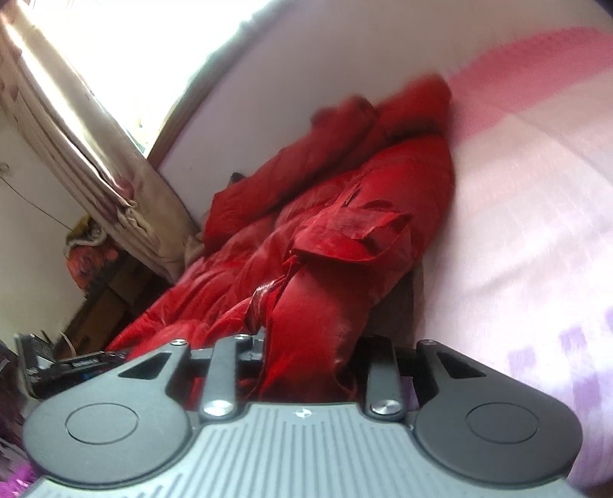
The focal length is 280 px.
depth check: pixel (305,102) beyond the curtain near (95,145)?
No

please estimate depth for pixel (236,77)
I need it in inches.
25.4 inches

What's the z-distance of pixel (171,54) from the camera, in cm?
71.4 centimetres

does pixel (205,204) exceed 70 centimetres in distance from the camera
Yes

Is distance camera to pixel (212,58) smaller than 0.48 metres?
No

